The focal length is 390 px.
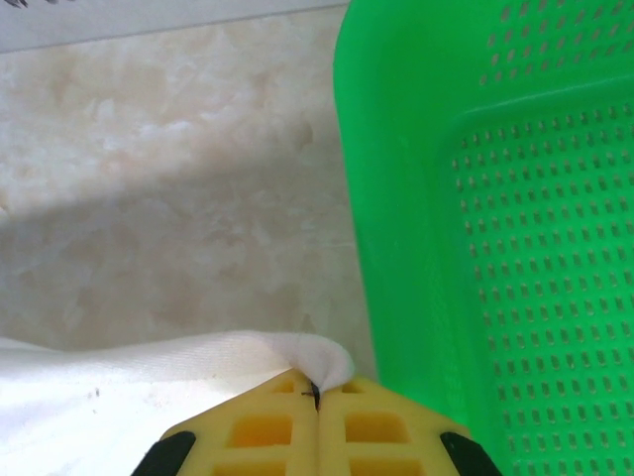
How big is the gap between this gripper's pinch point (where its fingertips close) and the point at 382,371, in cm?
2.7

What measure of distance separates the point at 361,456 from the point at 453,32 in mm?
153

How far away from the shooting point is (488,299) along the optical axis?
19.5cm

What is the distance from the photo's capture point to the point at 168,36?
0.260 meters

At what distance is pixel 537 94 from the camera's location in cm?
19.9

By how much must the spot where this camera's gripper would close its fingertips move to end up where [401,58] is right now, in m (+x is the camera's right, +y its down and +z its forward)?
(0.031, -0.104, 0.051)

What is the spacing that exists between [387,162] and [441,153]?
96mm

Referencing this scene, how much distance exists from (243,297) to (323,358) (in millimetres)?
142

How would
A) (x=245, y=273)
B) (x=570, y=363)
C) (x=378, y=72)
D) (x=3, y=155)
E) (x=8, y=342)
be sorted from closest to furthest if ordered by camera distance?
(x=378, y=72) → (x=570, y=363) → (x=245, y=273) → (x=8, y=342) → (x=3, y=155)

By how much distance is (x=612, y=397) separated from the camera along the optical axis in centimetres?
17.9

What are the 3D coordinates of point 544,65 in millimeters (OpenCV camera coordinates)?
(106, -82, 180)

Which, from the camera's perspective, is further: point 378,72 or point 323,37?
point 323,37

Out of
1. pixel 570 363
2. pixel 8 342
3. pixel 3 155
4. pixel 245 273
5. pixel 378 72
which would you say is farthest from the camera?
pixel 3 155

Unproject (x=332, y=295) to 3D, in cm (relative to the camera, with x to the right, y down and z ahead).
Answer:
(0.8, 2.9, 21.4)

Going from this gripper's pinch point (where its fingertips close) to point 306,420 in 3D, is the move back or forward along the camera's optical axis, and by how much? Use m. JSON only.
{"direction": "back", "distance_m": 0.026}

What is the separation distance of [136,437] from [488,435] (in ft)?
0.625

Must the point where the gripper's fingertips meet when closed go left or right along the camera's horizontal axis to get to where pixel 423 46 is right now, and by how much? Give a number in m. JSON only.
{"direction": "right", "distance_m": 0.040}

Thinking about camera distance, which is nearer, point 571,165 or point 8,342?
point 571,165

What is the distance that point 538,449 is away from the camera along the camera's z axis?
0.596 ft

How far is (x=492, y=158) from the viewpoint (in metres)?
0.204

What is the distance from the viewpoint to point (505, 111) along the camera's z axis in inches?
8.03

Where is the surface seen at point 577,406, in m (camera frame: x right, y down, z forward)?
(0.122, 0.077, 0.181)

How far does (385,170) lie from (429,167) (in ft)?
0.304

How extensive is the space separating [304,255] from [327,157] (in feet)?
0.191

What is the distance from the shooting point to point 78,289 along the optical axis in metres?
0.248

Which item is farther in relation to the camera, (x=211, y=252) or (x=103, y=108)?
(x=103, y=108)

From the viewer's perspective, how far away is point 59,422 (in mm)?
225
